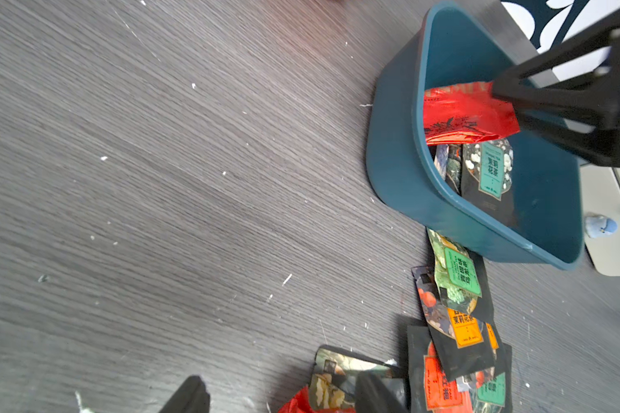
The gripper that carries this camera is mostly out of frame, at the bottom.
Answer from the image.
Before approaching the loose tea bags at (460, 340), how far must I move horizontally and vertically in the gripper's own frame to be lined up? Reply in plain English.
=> Move 15.8 centimetres right and 9.0 centimetres down.
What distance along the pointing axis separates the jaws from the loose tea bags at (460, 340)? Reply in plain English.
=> 11.0 centimetres or so.
